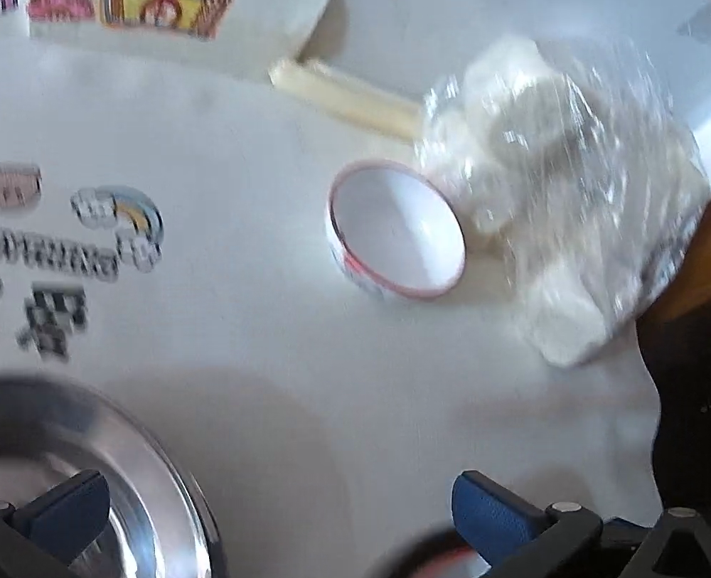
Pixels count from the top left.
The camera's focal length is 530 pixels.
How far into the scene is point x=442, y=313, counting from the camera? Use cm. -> Point x=442, y=313 sits about 33.6 centimetres away.
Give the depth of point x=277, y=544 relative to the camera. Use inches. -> That's 9.1 inches.
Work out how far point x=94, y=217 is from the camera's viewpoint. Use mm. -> It's about 261 millimetres away.
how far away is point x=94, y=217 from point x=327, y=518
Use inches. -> Estimated: 7.9 inches.
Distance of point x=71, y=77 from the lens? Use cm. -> Looks like 29.2 centimetres.
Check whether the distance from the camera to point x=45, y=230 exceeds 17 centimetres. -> Yes
